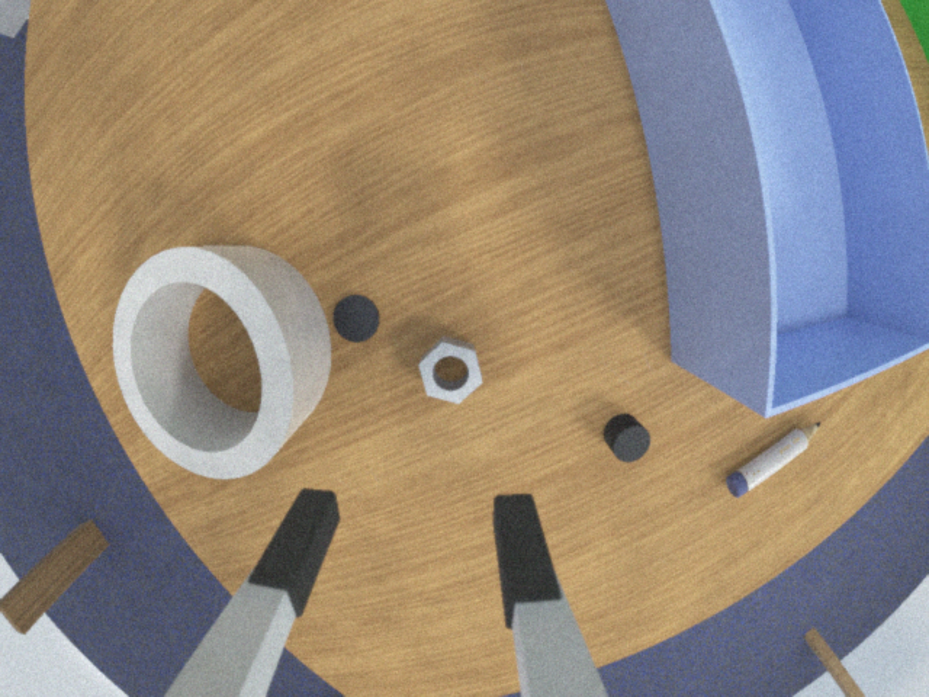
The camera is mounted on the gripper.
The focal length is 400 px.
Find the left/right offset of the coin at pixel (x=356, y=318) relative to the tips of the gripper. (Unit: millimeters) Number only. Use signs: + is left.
38
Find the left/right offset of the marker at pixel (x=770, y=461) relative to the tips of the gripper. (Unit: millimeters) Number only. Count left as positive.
-207
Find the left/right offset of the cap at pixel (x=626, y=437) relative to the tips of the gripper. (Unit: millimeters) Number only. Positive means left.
-93
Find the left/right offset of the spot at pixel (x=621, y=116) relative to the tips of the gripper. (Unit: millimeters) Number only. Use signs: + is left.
-90
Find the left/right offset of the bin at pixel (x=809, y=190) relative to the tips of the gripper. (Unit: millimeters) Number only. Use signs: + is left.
-222
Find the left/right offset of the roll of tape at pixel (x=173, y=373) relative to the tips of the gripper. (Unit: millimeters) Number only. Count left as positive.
141
